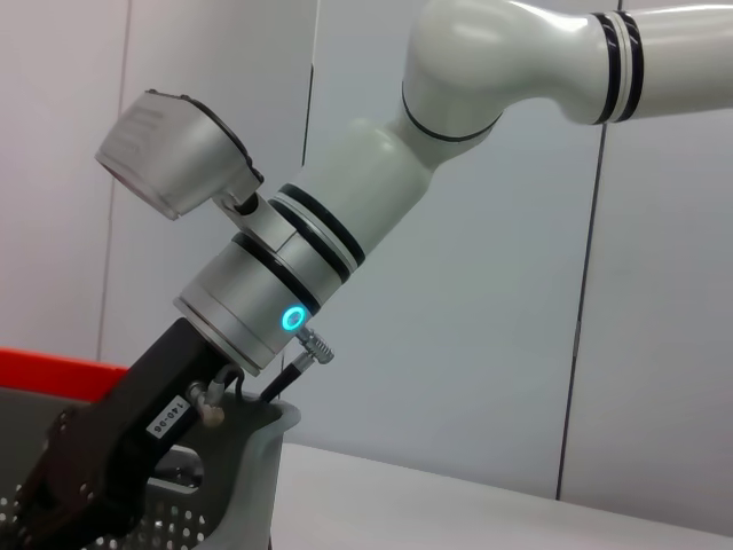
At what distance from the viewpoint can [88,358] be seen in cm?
59.8

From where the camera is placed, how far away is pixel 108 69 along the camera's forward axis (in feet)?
1.930

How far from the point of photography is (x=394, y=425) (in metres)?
0.911

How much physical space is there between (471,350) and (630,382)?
7.39 inches

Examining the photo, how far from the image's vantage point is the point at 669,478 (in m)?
0.806

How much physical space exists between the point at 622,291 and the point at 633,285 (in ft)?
0.046

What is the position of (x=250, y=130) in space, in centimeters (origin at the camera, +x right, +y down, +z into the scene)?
(-12.6, -17.5, 81.7)

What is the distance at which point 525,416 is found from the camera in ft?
2.820

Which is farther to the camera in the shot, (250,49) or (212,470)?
(250,49)

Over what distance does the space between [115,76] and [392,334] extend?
0.472m

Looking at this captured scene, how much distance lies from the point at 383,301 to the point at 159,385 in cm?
59.8

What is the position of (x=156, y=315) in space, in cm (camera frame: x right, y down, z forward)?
(-19.7, 3.5, 68.3)

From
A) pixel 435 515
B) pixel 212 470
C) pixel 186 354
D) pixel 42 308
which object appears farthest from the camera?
pixel 435 515

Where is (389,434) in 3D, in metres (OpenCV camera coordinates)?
(0.041, 0.203, 0.913)

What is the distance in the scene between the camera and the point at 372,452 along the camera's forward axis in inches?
36.18

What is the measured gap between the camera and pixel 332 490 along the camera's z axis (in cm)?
77.1

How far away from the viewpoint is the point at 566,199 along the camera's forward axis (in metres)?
0.850

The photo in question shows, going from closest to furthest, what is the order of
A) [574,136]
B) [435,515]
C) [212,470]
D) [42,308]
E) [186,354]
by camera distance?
[186,354], [212,470], [42,308], [435,515], [574,136]

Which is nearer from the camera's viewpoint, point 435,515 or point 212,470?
point 212,470

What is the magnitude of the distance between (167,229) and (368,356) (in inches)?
13.58

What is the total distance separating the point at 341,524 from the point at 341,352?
0.289m

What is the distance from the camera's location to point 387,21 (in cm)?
91.9

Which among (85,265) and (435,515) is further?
(435,515)
